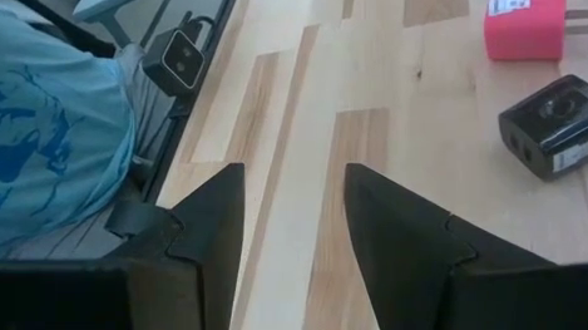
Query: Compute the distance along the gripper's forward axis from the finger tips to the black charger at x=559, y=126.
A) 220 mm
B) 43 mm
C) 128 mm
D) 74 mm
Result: D)
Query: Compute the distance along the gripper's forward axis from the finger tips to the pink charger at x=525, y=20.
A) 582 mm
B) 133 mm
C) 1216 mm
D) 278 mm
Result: B)
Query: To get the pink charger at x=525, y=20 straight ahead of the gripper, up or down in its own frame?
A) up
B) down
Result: A)
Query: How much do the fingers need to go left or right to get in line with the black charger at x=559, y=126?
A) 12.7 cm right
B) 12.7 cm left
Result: A)
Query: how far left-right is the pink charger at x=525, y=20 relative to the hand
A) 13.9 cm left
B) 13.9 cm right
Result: B)
